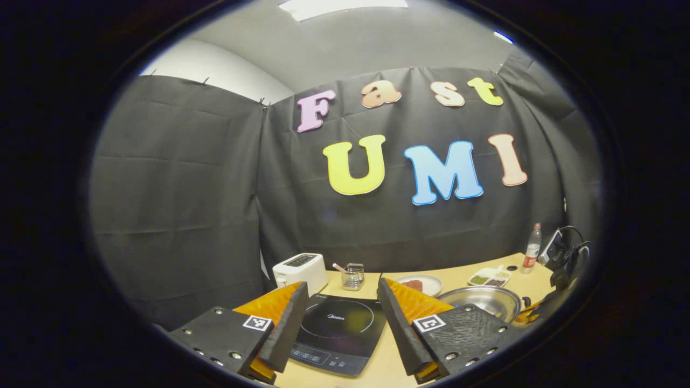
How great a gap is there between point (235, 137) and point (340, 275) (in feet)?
3.960

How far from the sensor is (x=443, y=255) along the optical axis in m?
0.713

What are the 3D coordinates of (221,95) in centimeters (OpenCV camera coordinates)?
(-95.7, -90.3, 83.6)

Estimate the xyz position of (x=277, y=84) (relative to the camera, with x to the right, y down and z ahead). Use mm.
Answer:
(-1001, -1913, 1886)

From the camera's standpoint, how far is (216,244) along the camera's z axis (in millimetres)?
724

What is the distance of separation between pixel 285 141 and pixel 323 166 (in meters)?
0.392

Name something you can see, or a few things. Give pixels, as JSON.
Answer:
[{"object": "pot", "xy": [482, 302]}, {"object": "cooktop", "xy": [337, 328]}]

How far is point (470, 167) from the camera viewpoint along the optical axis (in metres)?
0.683

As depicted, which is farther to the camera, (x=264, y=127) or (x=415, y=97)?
(x=264, y=127)

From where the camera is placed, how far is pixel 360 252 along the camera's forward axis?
0.854 m

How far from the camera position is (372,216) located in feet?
2.760

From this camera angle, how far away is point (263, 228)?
1005 millimetres

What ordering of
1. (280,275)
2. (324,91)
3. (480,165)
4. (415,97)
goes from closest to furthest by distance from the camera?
(280,275), (480,165), (415,97), (324,91)

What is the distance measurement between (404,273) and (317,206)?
611mm

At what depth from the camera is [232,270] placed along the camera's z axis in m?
0.745

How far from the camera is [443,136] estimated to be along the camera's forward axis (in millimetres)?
733

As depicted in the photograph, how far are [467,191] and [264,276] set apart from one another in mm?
1303

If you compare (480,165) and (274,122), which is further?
(274,122)
